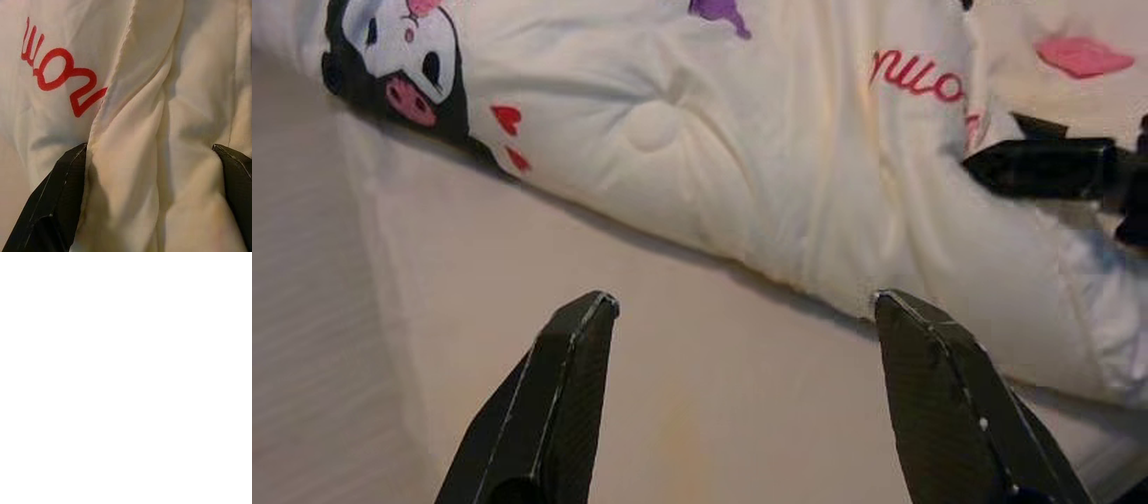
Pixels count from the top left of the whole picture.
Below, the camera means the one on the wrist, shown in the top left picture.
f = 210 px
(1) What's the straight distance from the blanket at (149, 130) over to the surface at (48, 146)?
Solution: 5.3 cm
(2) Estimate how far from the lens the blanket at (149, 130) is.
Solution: 9.3 cm
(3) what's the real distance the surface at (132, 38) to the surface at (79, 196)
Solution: 7.1 cm
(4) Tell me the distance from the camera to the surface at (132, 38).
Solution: 9.3 cm
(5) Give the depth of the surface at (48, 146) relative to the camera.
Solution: 11.0 cm
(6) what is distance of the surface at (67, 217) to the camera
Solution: 7.8 cm
